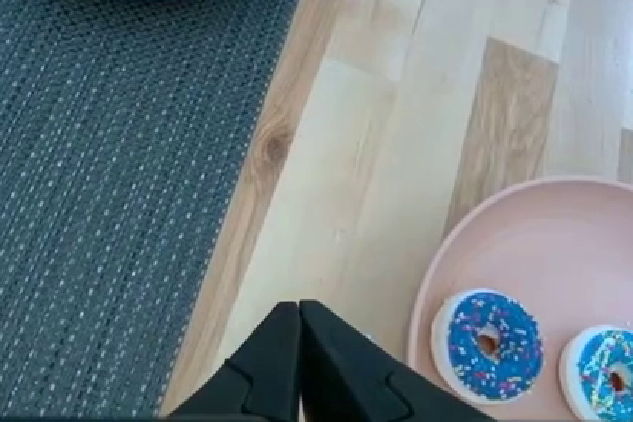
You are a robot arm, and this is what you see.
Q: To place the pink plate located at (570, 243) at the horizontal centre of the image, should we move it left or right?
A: Left
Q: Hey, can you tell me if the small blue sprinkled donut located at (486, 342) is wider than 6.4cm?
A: No
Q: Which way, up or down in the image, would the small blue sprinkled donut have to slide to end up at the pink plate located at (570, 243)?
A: Up
